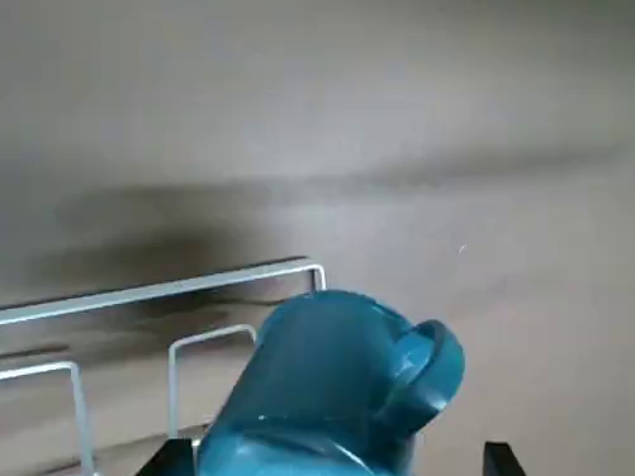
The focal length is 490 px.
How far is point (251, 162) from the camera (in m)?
0.255
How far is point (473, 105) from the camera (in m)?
0.297
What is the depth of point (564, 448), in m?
0.461
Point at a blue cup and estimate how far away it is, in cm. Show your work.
Location: (307, 447)
Endpoints: (233, 389), (410, 462)
Span in pixels = sqrt((410 - 233)**2 + (462 - 389)**2) = 191 px
Physical span ~ 5.7 cm
Distance = focal length * physical span / span in pixels = 490 * 5.7 / 191 = 14.6 cm
